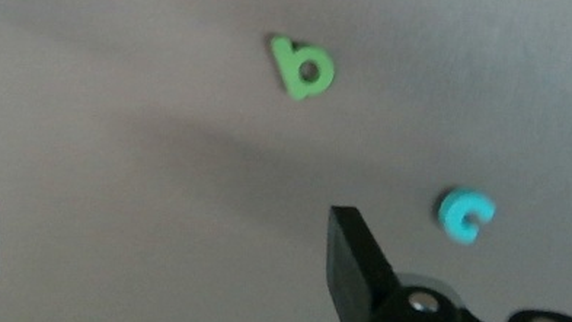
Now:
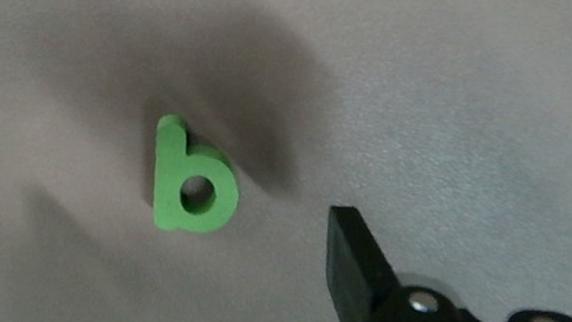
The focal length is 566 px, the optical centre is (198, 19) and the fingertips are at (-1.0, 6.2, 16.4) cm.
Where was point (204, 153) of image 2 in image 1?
[307, 49]
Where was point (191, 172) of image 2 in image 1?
[302, 60]
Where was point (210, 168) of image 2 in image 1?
[313, 55]
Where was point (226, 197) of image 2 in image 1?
[327, 69]
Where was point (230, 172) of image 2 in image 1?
[326, 55]
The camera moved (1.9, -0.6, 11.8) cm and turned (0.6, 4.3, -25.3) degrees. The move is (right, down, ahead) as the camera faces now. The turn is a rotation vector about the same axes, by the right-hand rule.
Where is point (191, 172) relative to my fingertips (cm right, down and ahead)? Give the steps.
Match in image 1: (302, 60)
Lens distortion: small
Without the rotation = (302, 60) rotated by (-0.6, -4.3, 25.3) degrees = (232, 96)
Parallax in y = 96 − 172 = -76 px
Pixels from centre = 96 − 19 = 77 px
Depth = (focal length × move down − pixels from centre × move ahead) / parallax = (566 × (-0.6) − 77 × 11.8) / (-76) = (-339.6 − 908.6) / (-76) = -1248.2 / (-76) = 16.4 cm
Right of the camera = (x − centre x) × depth / focal length = (191 − 198) × 16.4 / 566 = -0.2 cm
Down from the camera = (y − centre y) × depth / focal length = (172 − 19) × 16.4 / 566 = 4.4 cm
From the fingertips = (right, down, depth) − fingertips = (-0.2, 4.4, 16.4) − (-1.0, 6.2, 16.4) = (0.8, -1.8, 0.0) cm
Between the fingers? maybe
